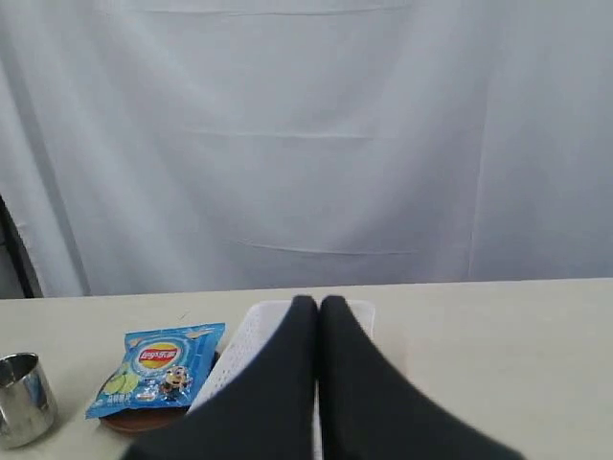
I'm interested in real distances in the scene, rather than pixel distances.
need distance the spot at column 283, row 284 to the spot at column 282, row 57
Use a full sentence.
The distance of the spot at column 283, row 284 from the spot at column 282, row 57 is about 21.5 inches.
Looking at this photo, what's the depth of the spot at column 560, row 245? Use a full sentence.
The depth of the spot at column 560, row 245 is 40.1 inches.
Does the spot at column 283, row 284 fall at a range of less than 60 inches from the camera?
Yes
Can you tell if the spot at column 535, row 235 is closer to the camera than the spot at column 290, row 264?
Yes
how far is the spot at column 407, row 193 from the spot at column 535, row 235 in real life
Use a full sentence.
The direct distance between the spot at column 535, row 235 and the spot at column 407, row 193 works out to 11.2 inches.
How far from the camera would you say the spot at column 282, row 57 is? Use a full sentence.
Along the camera's viewing axis, the spot at column 282, row 57 is 39.7 inches out.
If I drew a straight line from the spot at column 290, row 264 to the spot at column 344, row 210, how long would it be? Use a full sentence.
The direct distance between the spot at column 290, row 264 and the spot at column 344, row 210 works out to 7.9 inches.
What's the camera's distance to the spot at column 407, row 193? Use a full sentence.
From where the picture was taken, the spot at column 407, row 193 is about 41.7 inches away.
